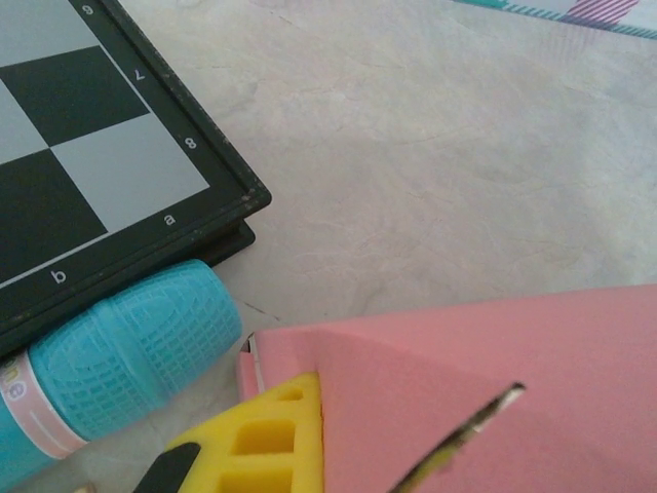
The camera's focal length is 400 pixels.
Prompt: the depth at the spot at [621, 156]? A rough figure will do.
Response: 35cm

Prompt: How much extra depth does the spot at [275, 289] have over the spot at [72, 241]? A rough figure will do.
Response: 6cm

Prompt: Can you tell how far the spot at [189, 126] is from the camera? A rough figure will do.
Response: 17cm

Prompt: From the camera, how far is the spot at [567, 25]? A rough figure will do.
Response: 41cm

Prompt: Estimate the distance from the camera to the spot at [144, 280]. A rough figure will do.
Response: 14cm

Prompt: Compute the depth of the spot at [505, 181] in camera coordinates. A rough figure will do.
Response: 28cm

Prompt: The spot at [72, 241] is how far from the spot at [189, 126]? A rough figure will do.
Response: 7cm

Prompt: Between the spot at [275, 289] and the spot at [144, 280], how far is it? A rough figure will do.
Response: 7cm

